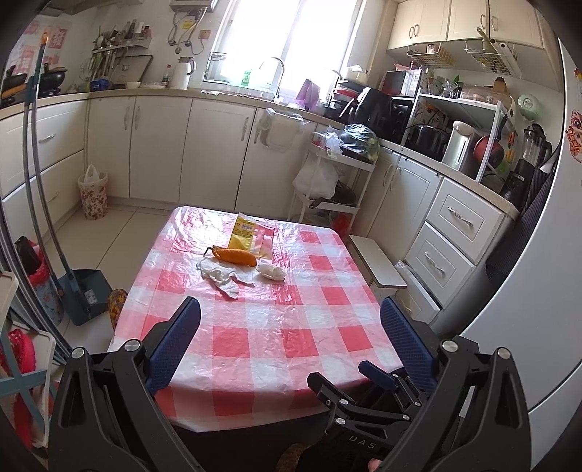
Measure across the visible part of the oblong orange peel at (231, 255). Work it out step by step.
Real size ≈ 9.6 cm
Edge pixels: (212, 253), (257, 259)
Apparent size = √((257 − 212)² + (259 − 253)²) = 45 px
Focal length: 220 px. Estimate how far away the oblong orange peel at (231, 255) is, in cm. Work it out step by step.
Distance = focal length × real size / apparent size = 220 × 9.6 / 45 = 46.9 cm
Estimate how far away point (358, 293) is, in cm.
48.9
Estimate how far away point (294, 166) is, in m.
1.30
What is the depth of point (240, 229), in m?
0.54
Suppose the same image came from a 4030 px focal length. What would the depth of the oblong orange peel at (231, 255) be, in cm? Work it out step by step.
Distance = focal length × real size / apparent size = 4030 × 9.6 / 45 = 859.7 cm
